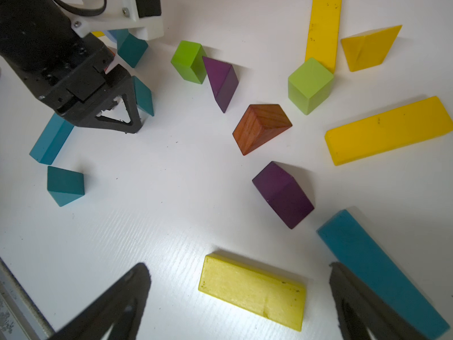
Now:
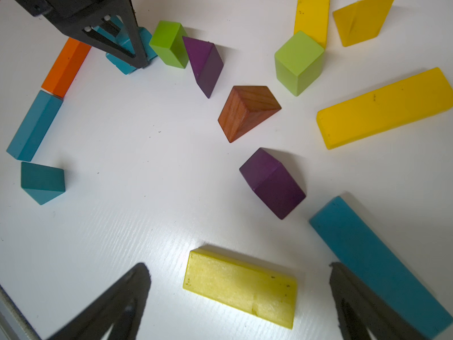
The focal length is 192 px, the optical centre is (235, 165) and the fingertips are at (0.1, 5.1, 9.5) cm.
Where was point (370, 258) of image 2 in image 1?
[373, 267]
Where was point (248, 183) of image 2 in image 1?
[262, 194]
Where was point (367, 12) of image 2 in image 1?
[373, 44]
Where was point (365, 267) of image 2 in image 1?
[368, 275]
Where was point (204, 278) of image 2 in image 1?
[219, 281]
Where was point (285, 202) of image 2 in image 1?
[295, 213]
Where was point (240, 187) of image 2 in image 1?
[253, 197]
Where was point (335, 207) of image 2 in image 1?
[341, 219]
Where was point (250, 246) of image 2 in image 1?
[262, 252]
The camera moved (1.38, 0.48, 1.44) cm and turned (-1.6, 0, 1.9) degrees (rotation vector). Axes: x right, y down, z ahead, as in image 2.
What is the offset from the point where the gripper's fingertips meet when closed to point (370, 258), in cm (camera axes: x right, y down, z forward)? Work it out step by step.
In image 1: (373, 267)
Lens distortion: small
Without the rotation = (373, 267) rotated by (1.6, 0, -1.9) degrees = (374, 256)
Shift in x = 374 - 370 = 4 px, too small to triangulate
Estimated depth ~ 13.2 cm
Right of the camera ~ 9.2 cm
Down from the camera ~ 6.0 cm
From the fingertips = (right, down, depth) - fingertips = (9.2, 6.0, 13.2) - (0.1, 5.1, 9.5) = (9.1, 0.9, 3.7) cm
Between the fingers? no
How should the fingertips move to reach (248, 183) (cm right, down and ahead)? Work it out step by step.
In image 1: (262, 194)
Lens distortion: small
Without the rotation = (262, 194) rotated by (1.6, 0, -1.9) degrees = (263, 188)
Shift in x = 263 - 248 = 15 px
Pixels from centre = 263 - 235 = 28 px
Depth = (focal length * move right - pixels from centre * move ahead) / shift = (192 * 1.38 - 28 * 1.44) / 15 = (264.96 - 40.32) / 15 = 224.64 / 15 = 15.0 cm
Right of the camera = (x - centre x) * depth / focal length = (248 - 235) * 15.0 / 192 = 1.0 cm
Down from the camera = (y - centre y) * depth / focal length = (183 - 165) * 15.0 / 192 = 1.4 cm
From the fingertips = (right, down, depth) - fingertips = (1.0, 1.4, 15.0) - (0.1, 5.1, 9.5) = (0.9, -3.7, 5.5) cm
Between the fingers? no
